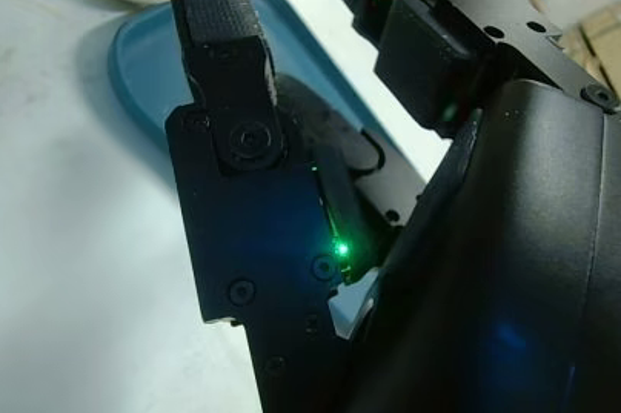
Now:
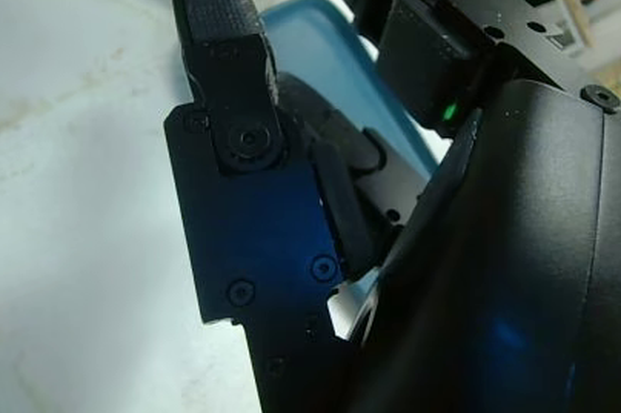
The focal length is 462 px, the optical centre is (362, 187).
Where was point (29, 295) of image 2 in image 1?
out of view
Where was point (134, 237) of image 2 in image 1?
[43, 265]
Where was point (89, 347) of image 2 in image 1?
out of view
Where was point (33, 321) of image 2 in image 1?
out of view
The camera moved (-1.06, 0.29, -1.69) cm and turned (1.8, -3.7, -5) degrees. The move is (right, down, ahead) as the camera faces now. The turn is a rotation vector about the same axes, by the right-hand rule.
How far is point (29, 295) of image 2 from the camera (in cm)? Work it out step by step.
Match in image 1: out of view, so can't triangulate
Depth by eye: about 14.0 cm
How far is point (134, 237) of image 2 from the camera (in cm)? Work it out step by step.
Match in image 1: (43, 265)
Lens distortion: small
Corrected for the turn = (43, 265) rotated by (-1.8, 3.7, 5) degrees = (78, 251)
Disparity in x = 78 - 134 = -56 px
Pixels from centre = 78 - 362 = -284 px
Depth = (focal length * move right - pixels from centre * move ahead) / disparity = (462 * (-1.06) - (-284) * (-1.69)) / (-56) = (-489.72 - 479.96) / (-56) = -969.68 / (-56) = 17.3 cm
